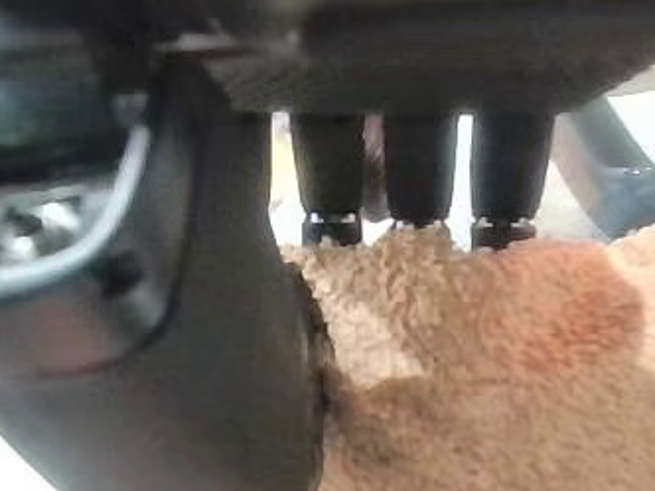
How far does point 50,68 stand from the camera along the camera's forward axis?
5.3 cm

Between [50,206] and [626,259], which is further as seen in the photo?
[626,259]

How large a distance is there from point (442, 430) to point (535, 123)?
54 mm

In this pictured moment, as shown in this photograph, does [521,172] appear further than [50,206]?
Yes

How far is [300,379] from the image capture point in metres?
0.085

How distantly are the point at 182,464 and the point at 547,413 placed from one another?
0.062m

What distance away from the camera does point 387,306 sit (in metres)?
0.101

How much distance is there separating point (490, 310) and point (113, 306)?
0.065 metres

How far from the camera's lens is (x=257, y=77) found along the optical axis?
0.065 m

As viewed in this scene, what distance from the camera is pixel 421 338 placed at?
99mm

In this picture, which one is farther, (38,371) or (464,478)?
(464,478)

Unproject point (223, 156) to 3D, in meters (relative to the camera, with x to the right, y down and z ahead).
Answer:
(-0.011, -0.009, 0.065)

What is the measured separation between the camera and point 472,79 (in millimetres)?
65

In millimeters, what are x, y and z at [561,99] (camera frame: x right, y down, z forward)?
(29, -18, 73)

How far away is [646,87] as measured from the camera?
2.65 inches

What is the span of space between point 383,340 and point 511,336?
2.2cm

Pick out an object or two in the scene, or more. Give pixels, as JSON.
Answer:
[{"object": "cloth", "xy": [569, 456]}]

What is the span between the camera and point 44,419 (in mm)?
62
